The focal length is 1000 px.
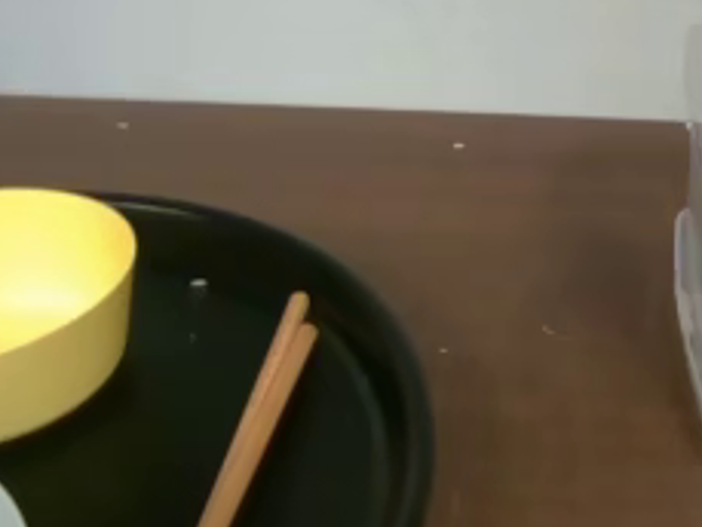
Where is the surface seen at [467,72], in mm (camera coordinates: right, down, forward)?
(72, -117, 604)

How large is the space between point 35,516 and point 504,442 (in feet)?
0.511

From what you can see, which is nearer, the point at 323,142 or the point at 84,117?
the point at 323,142

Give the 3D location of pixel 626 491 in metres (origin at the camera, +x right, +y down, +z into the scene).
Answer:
(0.095, 0.078, 0.332)

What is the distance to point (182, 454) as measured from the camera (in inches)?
14.45

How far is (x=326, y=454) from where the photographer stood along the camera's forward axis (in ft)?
1.171

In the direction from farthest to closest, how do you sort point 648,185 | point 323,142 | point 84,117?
1. point 84,117
2. point 323,142
3. point 648,185

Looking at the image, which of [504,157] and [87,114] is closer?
[504,157]

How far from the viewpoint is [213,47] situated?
63.0cm

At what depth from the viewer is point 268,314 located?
1.425ft

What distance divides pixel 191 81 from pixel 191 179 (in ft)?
0.351

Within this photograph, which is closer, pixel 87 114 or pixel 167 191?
pixel 167 191

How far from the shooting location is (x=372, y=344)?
391mm

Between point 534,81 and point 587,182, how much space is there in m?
0.095

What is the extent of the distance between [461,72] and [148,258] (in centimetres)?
23.3

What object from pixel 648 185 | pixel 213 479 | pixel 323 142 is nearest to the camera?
pixel 213 479

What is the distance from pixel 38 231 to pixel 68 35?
10.01 inches

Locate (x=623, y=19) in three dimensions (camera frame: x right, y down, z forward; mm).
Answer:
(161, -145, 567)

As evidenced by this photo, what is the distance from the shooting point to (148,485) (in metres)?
0.355

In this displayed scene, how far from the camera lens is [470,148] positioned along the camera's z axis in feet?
1.888

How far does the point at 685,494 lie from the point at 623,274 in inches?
5.71

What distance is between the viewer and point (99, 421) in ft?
1.269

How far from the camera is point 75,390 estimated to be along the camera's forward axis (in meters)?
0.378
